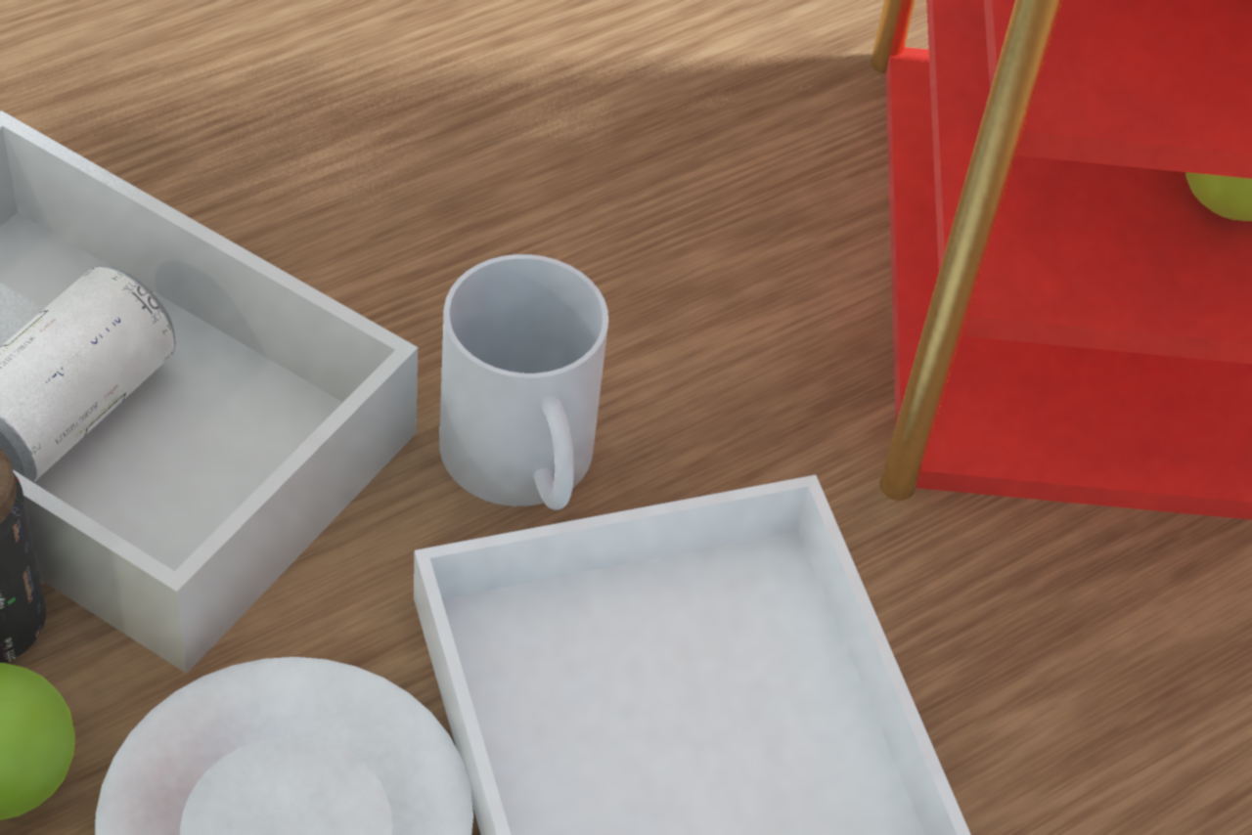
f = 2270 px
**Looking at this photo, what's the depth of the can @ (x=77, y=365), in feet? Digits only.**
4.0

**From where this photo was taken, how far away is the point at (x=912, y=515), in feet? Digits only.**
4.2

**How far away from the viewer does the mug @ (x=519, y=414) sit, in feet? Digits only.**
4.0

